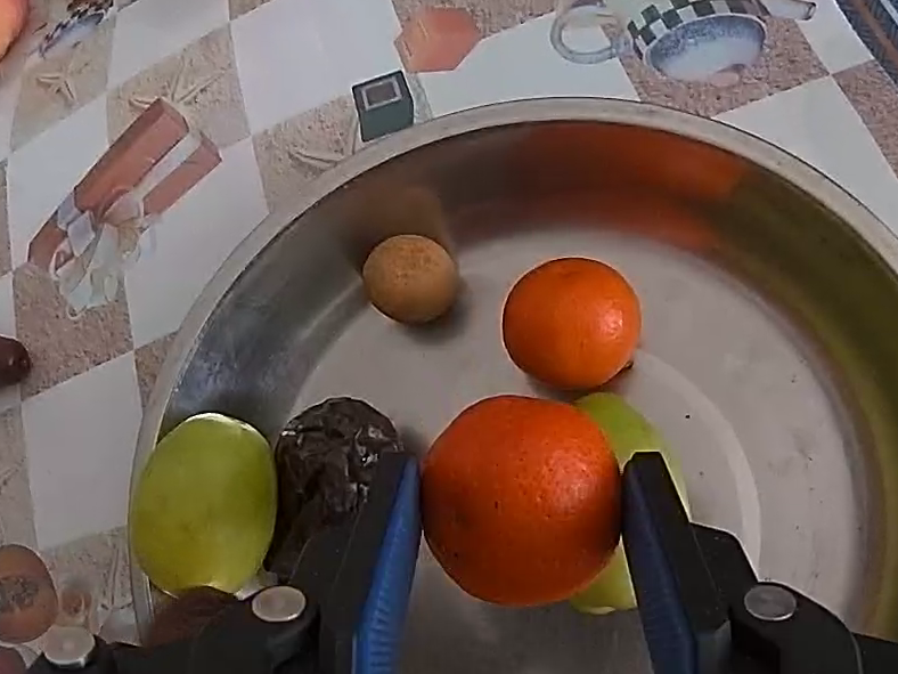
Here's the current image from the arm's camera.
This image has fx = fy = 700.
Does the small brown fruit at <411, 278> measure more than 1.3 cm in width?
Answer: Yes.
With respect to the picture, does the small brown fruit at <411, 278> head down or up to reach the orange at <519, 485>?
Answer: down
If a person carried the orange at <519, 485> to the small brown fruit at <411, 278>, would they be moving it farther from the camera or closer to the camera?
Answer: farther
